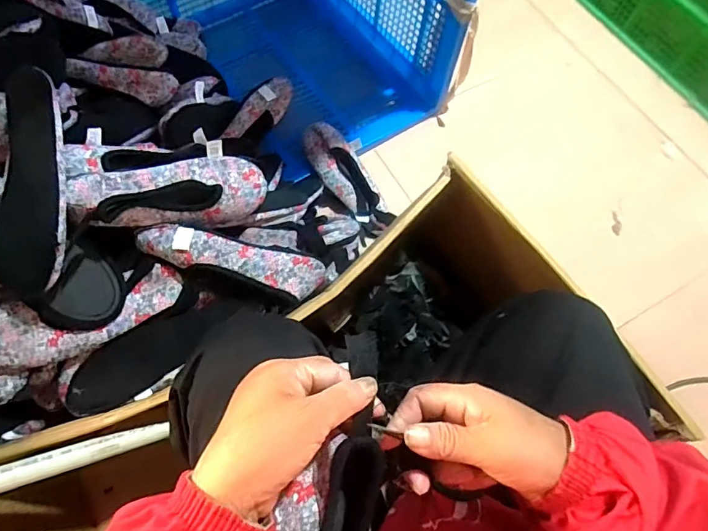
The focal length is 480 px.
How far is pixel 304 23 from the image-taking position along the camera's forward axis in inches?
46.22

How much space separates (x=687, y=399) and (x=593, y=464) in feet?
2.456

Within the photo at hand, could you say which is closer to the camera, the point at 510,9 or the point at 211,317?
the point at 211,317

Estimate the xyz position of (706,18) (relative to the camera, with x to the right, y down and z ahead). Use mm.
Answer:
(821, -576, 1138)

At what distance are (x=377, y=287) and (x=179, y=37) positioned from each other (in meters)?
0.717

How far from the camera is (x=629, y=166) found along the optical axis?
1162 mm

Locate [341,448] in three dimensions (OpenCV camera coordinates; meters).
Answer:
(-0.008, 0.121, 0.319)

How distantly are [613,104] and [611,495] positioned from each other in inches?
44.49

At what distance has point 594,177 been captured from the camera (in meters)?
1.197

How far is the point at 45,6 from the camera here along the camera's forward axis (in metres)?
0.720

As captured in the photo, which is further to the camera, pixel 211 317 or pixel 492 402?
pixel 211 317

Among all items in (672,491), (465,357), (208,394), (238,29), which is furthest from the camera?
(238,29)

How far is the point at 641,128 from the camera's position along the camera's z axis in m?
1.157

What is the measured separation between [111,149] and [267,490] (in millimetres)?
522

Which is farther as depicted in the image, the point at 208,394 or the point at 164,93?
the point at 164,93

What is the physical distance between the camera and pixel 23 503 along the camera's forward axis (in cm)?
60.8

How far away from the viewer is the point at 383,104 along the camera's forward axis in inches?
42.54

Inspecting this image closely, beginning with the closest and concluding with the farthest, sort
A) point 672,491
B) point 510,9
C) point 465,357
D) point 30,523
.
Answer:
1. point 672,491
2. point 465,357
3. point 30,523
4. point 510,9

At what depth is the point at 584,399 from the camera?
48.0 centimetres

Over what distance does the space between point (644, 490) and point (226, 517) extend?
0.793 feet

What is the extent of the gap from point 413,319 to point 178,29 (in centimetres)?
82.7

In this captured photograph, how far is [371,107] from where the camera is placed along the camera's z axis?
106.8cm

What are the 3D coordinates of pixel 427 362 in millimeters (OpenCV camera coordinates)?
(118, 157, 787)
